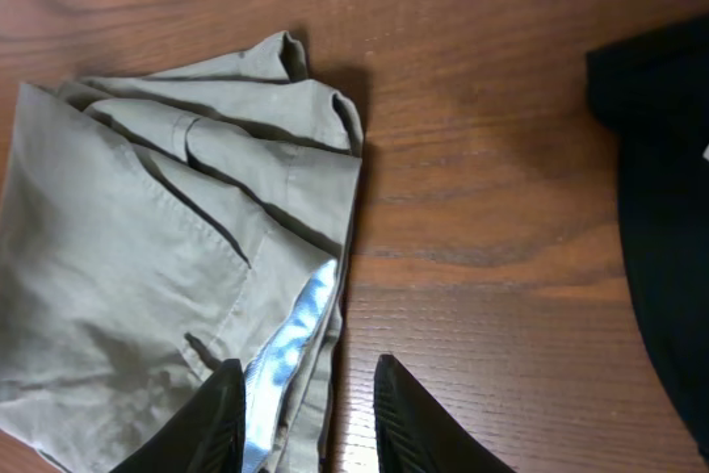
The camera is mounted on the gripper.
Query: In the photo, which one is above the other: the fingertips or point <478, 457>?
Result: the fingertips
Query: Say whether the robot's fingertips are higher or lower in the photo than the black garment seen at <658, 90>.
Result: lower
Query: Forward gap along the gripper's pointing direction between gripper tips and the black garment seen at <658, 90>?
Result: 107mm
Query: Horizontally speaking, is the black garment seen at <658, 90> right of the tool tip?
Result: yes
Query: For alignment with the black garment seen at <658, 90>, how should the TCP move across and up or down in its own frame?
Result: right: 140mm, then up: 54mm
